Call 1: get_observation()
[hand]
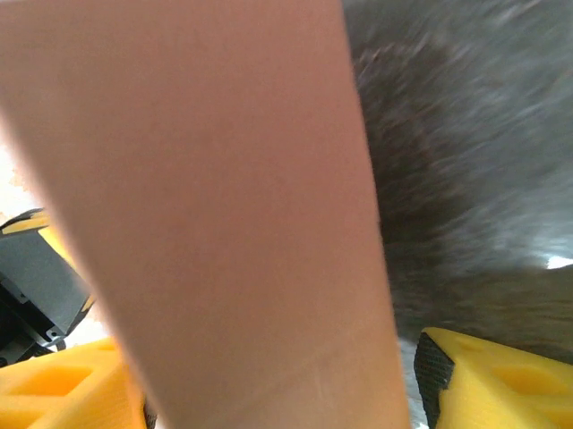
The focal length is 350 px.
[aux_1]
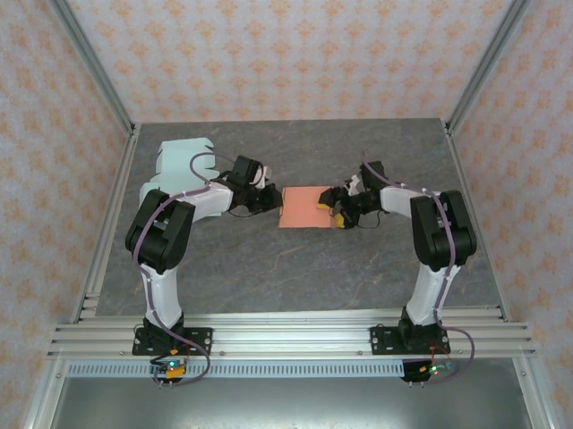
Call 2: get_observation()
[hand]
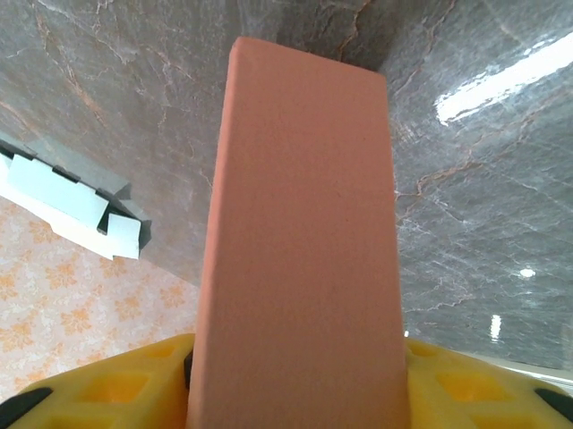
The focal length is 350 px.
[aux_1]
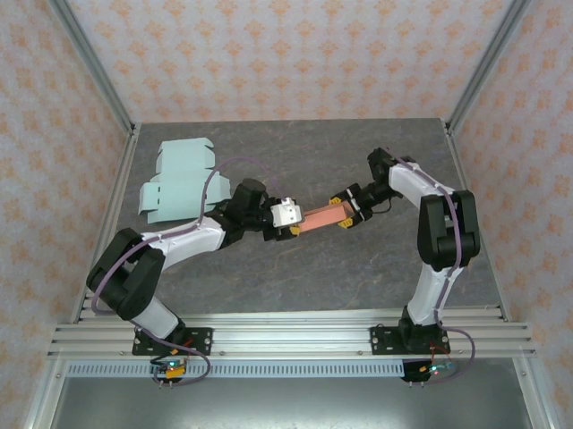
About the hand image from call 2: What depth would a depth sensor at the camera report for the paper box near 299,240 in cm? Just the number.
7.0

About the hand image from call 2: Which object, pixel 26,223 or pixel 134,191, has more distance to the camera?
pixel 26,223

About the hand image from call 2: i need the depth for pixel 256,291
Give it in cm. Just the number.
6.5

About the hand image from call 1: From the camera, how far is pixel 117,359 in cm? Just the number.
7.1

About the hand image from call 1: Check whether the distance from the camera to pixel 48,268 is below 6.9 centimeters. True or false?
False.

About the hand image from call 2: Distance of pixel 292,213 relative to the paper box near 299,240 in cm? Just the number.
0.6

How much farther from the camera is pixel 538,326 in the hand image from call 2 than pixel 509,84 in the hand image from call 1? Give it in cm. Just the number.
14.5

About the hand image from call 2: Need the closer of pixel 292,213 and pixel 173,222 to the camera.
pixel 292,213

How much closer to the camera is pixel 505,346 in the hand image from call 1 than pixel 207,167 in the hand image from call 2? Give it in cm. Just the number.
12.5

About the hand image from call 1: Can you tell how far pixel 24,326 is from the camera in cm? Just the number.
18.5

